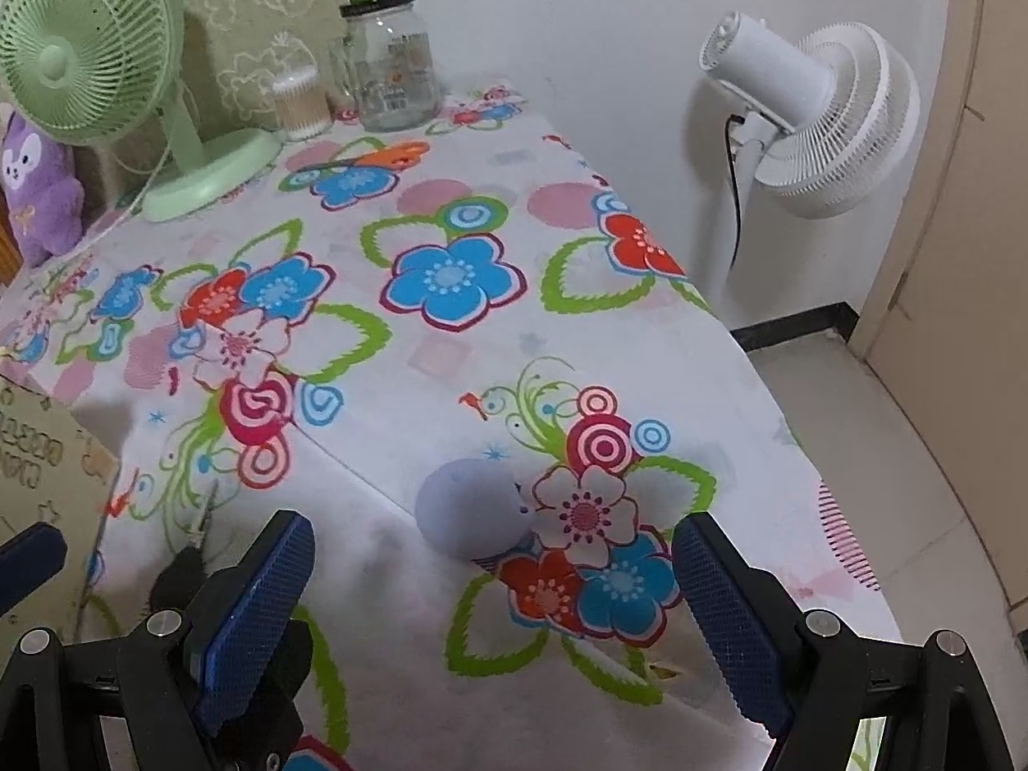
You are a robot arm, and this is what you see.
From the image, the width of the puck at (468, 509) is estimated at 4 cm.
